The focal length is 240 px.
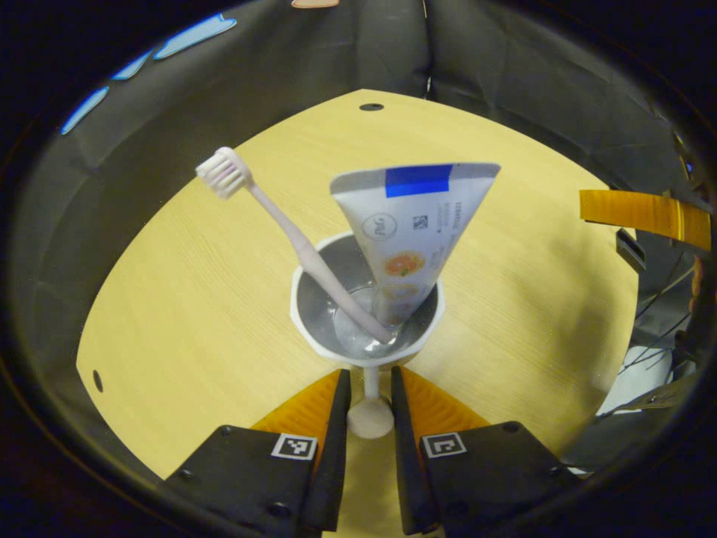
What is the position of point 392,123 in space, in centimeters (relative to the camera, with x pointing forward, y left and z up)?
(39.0, -6.7, 33.3)

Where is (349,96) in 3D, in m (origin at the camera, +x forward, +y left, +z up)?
(0.490, 0.026, 0.548)

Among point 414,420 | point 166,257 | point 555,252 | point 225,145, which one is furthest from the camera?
point 225,145

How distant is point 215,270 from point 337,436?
27.8 centimetres

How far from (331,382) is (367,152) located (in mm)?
369

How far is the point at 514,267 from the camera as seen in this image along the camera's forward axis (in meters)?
0.229

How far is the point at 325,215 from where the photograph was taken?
288mm

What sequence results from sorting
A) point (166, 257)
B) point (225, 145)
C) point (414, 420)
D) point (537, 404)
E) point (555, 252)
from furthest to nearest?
point (225, 145) → point (166, 257) → point (555, 252) → point (537, 404) → point (414, 420)

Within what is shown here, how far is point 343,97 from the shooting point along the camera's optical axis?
0.486m

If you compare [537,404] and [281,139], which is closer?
[537,404]

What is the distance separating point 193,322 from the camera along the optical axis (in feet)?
0.779

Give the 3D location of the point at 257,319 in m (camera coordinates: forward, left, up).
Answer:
(0.231, 0.108, -0.061)

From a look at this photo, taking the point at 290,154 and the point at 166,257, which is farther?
the point at 290,154

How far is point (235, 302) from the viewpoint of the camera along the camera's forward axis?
0.243m

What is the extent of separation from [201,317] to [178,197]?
32.0 centimetres

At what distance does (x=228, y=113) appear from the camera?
1.070 feet

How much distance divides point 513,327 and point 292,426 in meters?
0.227

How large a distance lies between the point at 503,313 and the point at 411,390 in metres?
0.163

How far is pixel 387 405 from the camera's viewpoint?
94 millimetres

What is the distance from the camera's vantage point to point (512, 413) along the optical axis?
15.6 cm

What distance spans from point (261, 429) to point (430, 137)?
0.477 meters

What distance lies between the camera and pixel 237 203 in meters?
0.321

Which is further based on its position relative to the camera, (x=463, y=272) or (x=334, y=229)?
(x=334, y=229)
